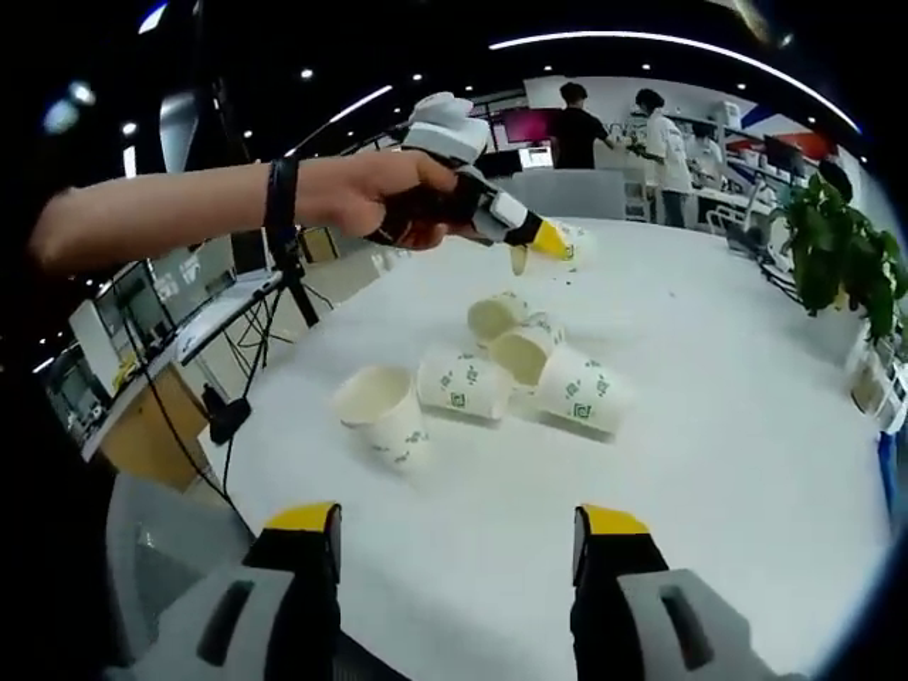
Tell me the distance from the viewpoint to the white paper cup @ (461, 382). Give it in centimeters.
29.0 cm
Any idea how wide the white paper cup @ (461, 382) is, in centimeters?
5.8 cm
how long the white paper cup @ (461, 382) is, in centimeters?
9.4 cm
